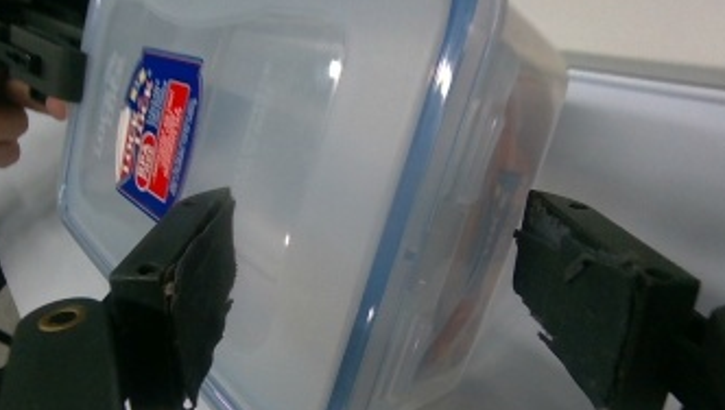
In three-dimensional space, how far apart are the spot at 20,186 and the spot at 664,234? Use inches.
Roughly 17.5 in.
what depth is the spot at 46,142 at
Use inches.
Maybe 15.7 in.
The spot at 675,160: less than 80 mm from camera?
no
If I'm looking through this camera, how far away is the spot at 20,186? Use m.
The camera is 0.379 m from the spot at 20,186.
